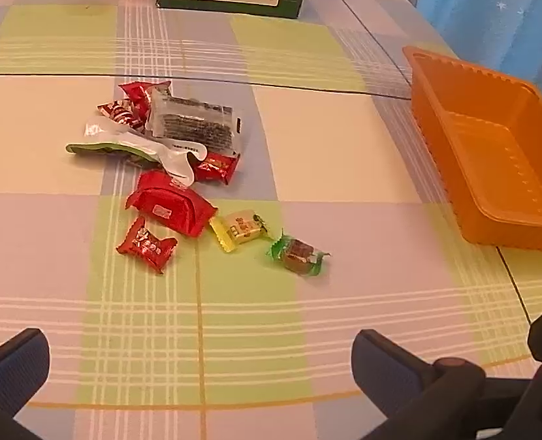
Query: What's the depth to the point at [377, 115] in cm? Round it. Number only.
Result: 55
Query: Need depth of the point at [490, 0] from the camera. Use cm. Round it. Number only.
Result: 91
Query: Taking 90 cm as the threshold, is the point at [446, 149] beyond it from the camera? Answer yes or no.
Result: No.
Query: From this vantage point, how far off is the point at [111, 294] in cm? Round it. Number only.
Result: 32
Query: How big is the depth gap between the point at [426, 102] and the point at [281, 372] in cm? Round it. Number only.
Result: 19
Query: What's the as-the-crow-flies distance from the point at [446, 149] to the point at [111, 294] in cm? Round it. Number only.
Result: 34
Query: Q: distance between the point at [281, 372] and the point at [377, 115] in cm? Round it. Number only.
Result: 34
